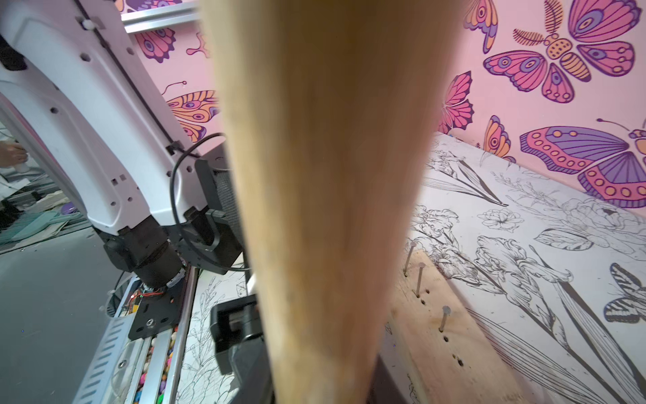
<question>How far away from the viewer does the spot at (518, 56) sit (inches)? Round it. Write numbers in words.</question>
<answer>nineteen inches</answer>
<question>quick q: the spot at (542, 342) under 4 inches from the cam? Write 1 for yes and 0 for no.</question>
<answer>0</answer>
<question>Say the depth of the spot at (127, 195). Answer in inches. Round it. Write numbers in words.</question>
<answer>twelve inches</answer>
<question>Estimate the camera's range to the spot at (231, 247). Answer in inches. Round it. Write numbers in words.</question>
<answer>nine inches</answer>
<question>Is it the case that the spot at (515, 359) is closer to the camera than the spot at (53, 246)? Write 1 for yes and 0 for no.</question>
<answer>1</answer>
<question>Find the depth of the spot at (548, 166). Answer in inches. Round it. Write numbers in words.</question>
<answer>nineteen inches</answer>
